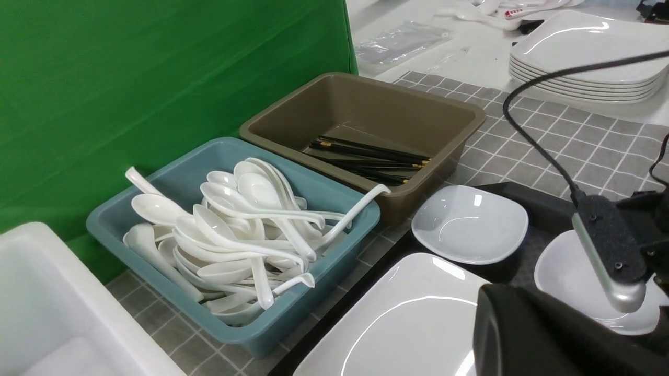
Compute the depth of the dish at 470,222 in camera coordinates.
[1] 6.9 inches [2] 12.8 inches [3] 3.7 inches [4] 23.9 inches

4

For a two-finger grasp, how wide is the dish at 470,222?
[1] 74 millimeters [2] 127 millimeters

2

